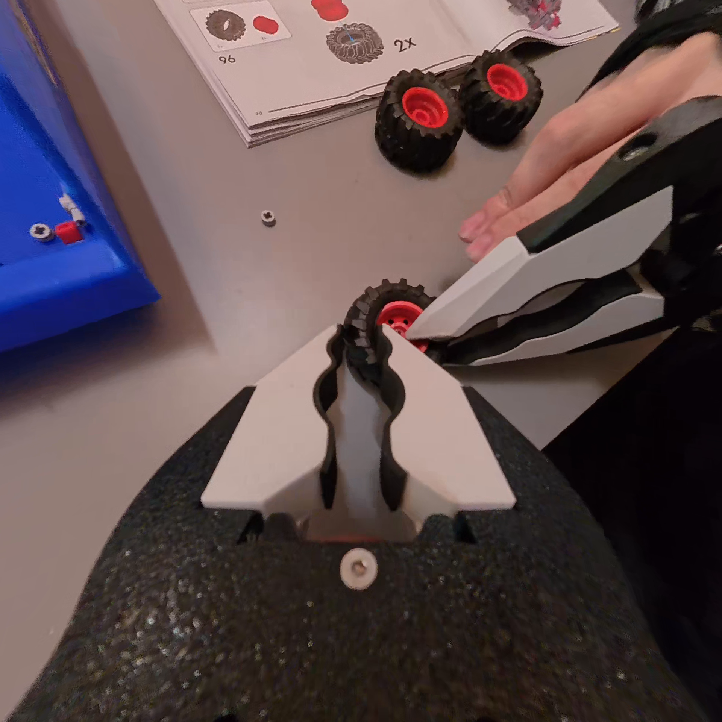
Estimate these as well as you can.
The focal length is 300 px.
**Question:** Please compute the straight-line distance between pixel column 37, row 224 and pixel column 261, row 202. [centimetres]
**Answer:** 10.4 cm.

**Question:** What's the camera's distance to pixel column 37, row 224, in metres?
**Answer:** 0.144 m.

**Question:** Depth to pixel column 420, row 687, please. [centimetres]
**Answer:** 3.9 cm.

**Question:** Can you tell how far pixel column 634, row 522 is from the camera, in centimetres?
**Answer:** 20.5 cm.

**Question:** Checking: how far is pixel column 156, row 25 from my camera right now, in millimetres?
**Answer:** 187 mm.

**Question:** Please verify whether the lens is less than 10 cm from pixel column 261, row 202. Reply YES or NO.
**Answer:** NO.

